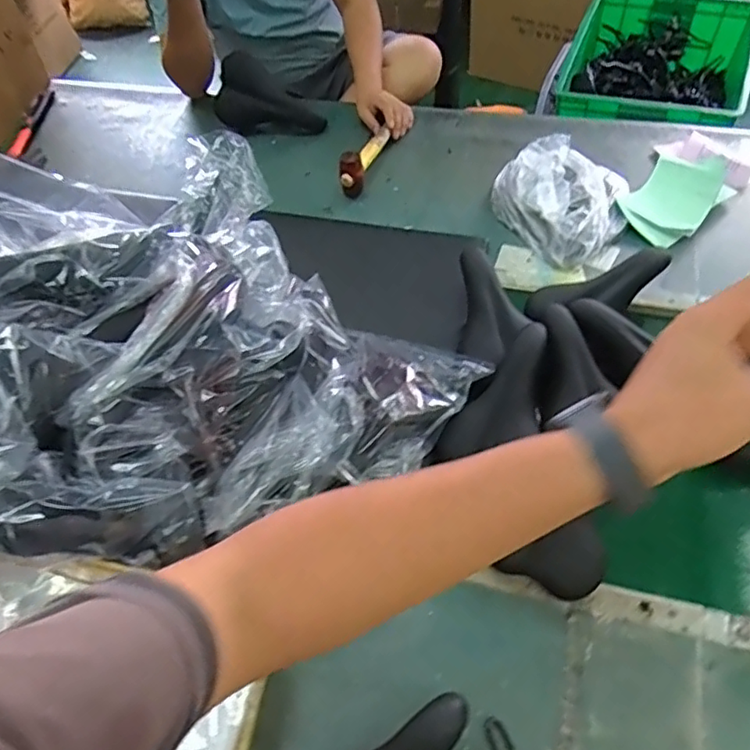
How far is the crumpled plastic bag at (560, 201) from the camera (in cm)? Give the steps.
Edges: (496, 176), (611, 264)
Physical size ≈ 28.7 cm
Apparent size = √((611 - 496)² + (264 - 176)²) = 145 px
Focal length ≈ 610 px
Depth = focal length × physical size / apparent size = 610 × 28.7 / 145 = 120.7 cm
